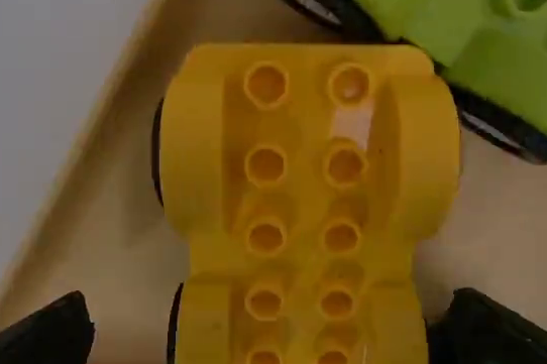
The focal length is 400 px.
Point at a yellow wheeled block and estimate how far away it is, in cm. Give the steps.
Location: (311, 157)
Endpoints: (174, 225), (438, 225)
Apparent size = 438 - 174 = 264 px
Actual size ≈ 5.4 cm
Depth = focal length · actual size / apparent size = 400 · 5.4 / 264 = 8.2 cm
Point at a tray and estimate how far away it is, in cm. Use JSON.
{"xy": [102, 241], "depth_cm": 10.8}
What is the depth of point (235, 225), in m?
0.084
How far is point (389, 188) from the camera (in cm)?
7.8
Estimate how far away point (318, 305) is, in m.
0.087
